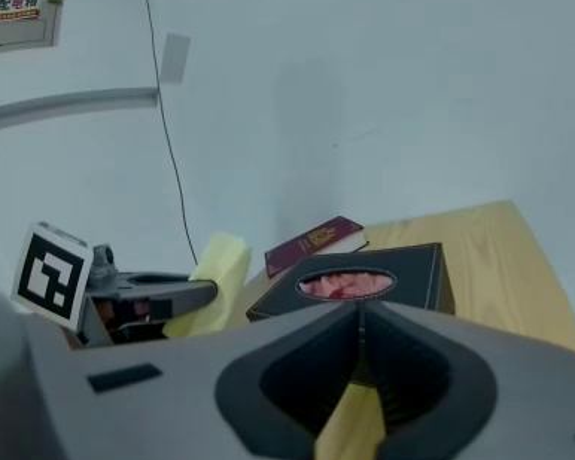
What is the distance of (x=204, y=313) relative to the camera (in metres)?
0.26

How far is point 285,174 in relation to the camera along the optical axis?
67.4 centimetres

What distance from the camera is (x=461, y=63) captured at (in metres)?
0.28

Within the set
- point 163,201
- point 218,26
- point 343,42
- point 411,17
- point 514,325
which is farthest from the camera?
point 163,201

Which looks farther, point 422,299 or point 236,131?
point 236,131

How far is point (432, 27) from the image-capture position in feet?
0.91

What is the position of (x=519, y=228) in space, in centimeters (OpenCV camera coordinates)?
(37.9, 1.4, 24.9)

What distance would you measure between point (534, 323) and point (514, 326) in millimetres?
22

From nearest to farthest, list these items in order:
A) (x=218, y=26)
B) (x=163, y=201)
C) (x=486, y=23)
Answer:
(x=486, y=23), (x=218, y=26), (x=163, y=201)

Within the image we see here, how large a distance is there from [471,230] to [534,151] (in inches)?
8.83

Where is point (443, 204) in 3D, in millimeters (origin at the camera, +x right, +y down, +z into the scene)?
(348, -49, 425)

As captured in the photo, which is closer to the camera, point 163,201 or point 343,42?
point 343,42

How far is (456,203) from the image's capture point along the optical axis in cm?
40.4

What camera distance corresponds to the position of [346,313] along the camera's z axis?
4.03 inches

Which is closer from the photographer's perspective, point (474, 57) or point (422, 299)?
point (422, 299)

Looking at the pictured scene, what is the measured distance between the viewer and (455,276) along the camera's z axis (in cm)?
26.6

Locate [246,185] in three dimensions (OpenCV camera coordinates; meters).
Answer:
(-0.146, -0.153, 0.800)

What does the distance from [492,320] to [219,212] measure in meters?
0.95

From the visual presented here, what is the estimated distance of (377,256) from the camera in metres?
0.24

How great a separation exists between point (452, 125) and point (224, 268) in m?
0.49

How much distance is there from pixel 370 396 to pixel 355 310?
0.561 feet

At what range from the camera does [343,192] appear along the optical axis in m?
0.58

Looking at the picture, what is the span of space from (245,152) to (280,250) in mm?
379
